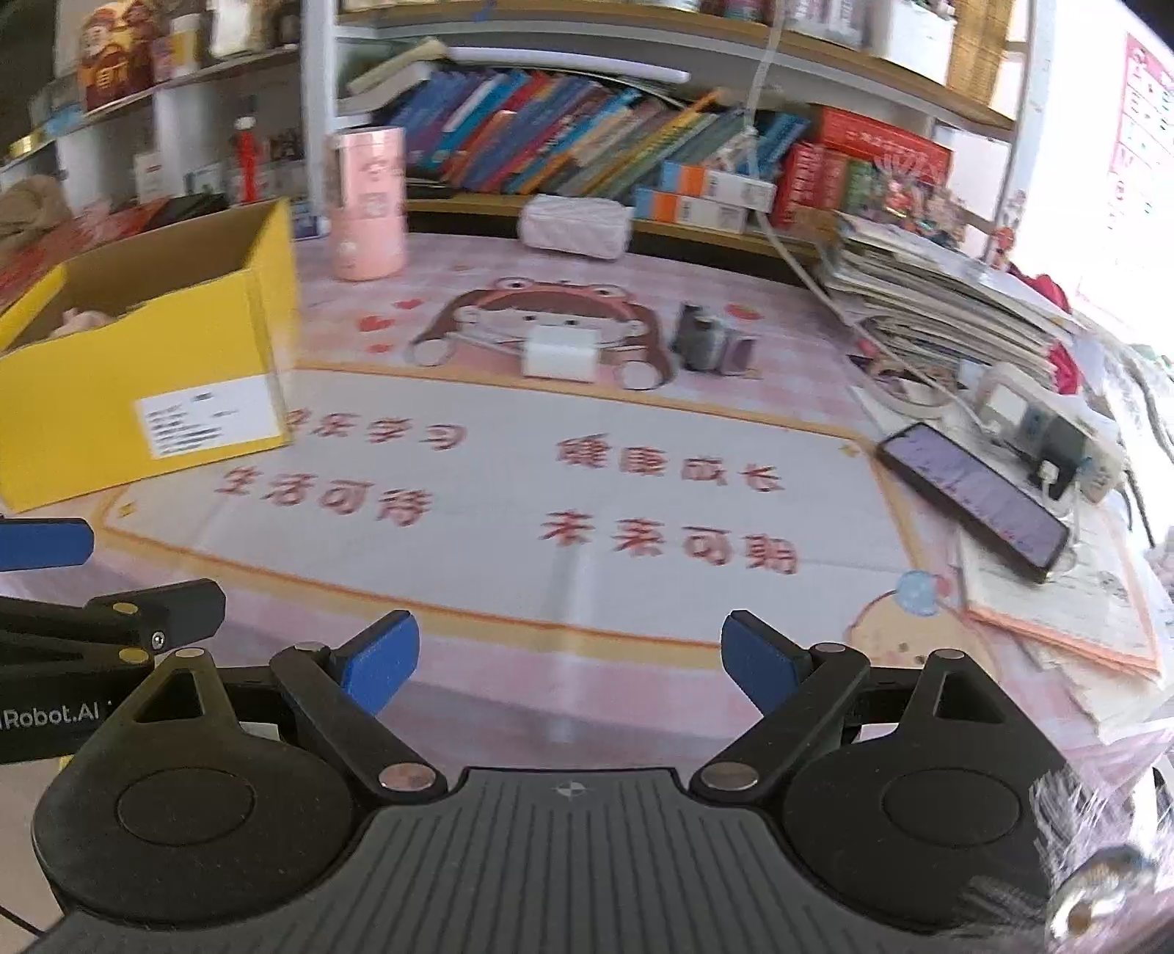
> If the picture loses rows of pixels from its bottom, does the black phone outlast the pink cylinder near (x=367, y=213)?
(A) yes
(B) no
(B) no
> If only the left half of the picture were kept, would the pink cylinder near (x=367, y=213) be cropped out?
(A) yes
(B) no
(B) no
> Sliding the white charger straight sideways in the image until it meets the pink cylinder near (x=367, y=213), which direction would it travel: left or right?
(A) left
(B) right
(A) left
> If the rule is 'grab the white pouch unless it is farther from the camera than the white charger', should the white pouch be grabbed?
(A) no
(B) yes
(A) no
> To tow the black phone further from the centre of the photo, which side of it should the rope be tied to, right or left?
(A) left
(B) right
(B) right
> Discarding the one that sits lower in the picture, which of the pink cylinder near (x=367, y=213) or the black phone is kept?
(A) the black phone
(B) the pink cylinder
(B) the pink cylinder
